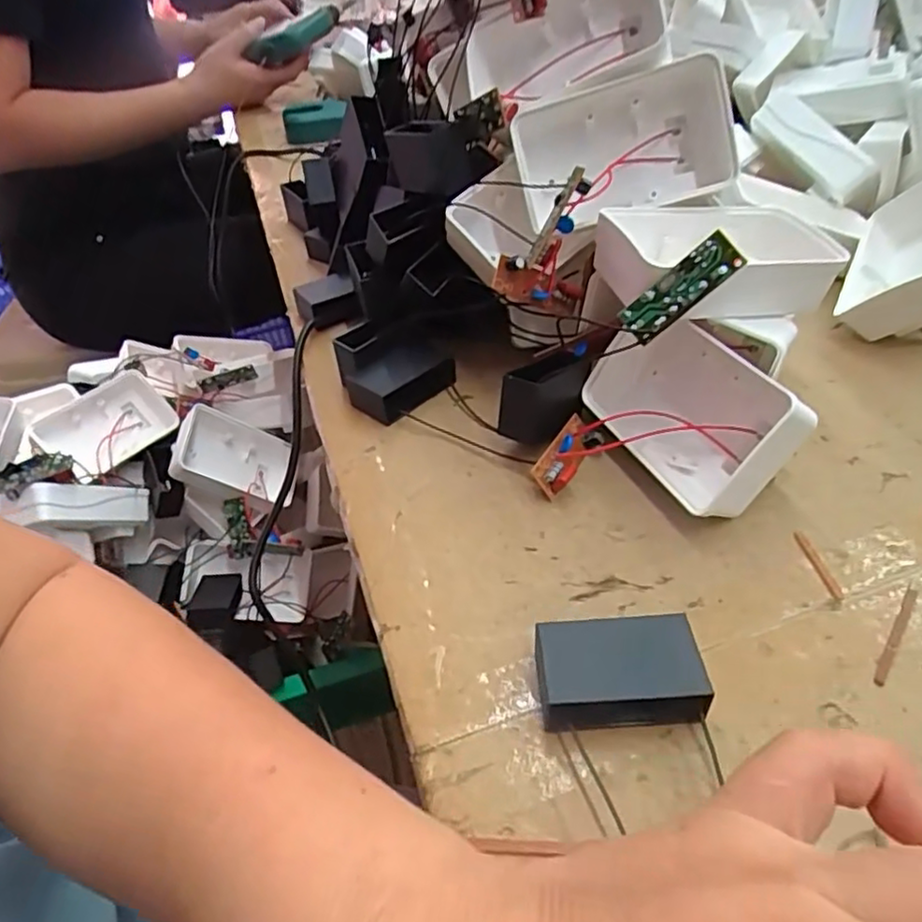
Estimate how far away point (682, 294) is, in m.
0.238
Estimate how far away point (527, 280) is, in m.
0.296
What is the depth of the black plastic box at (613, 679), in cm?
20.7
